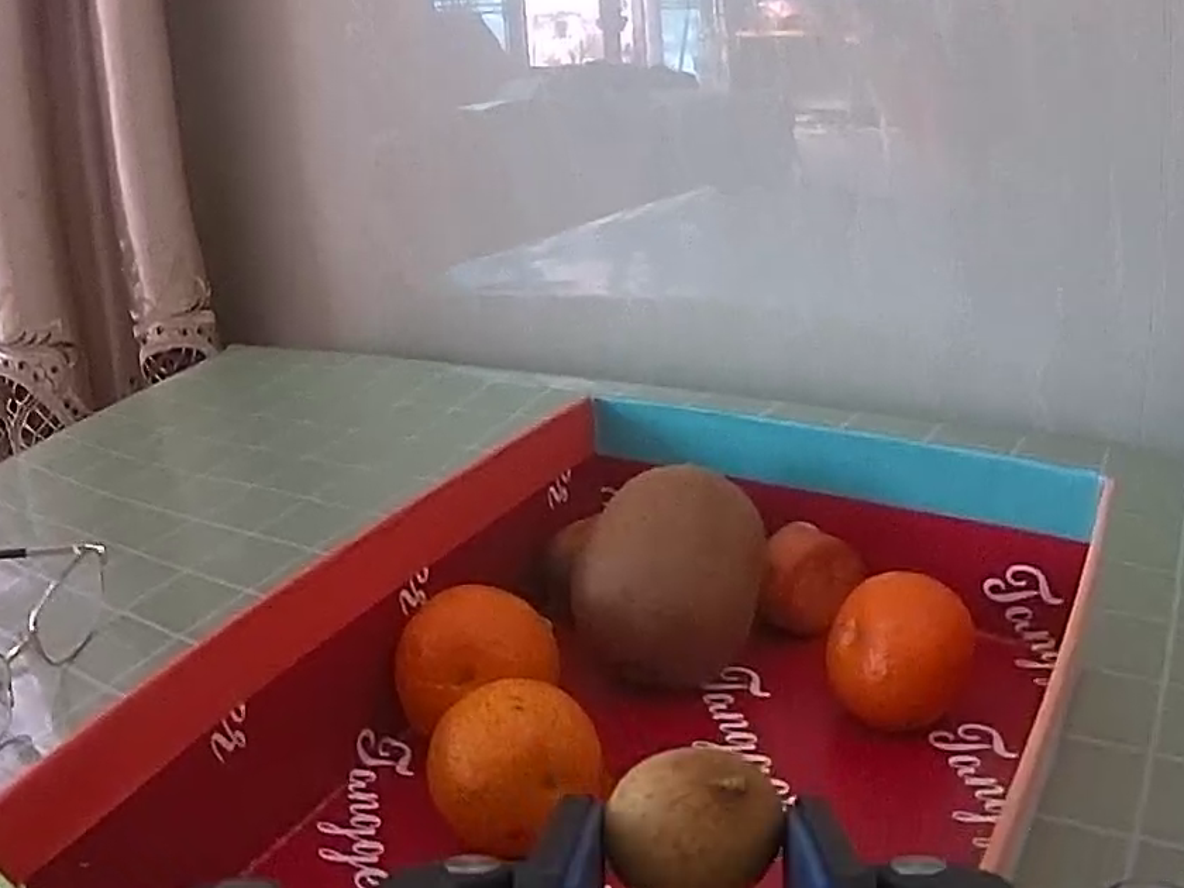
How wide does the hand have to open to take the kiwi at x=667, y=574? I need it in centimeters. 4.8 cm
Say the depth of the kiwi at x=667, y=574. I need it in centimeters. 26.6 cm
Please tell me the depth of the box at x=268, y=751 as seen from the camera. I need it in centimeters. 23.0 cm
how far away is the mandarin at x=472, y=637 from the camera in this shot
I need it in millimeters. 246 mm
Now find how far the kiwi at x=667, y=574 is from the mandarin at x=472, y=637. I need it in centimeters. 5.2 cm
